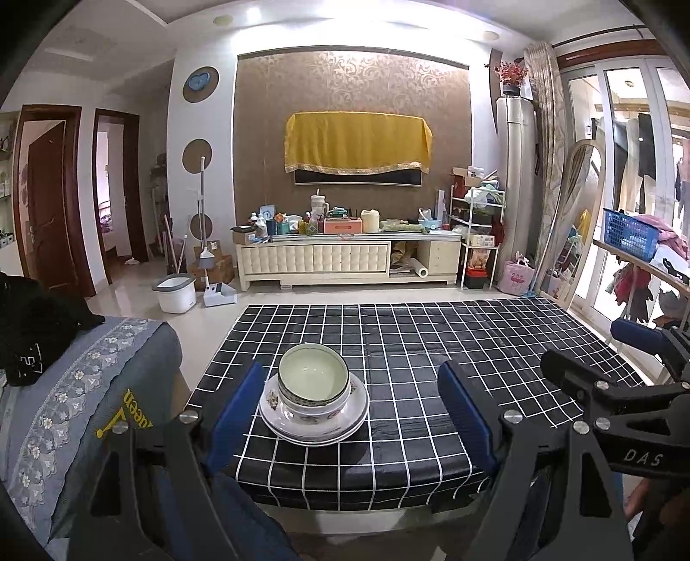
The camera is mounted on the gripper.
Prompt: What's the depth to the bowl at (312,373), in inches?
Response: Approximately 14.7 in

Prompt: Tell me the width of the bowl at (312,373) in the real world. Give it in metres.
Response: Approximately 0.102 m

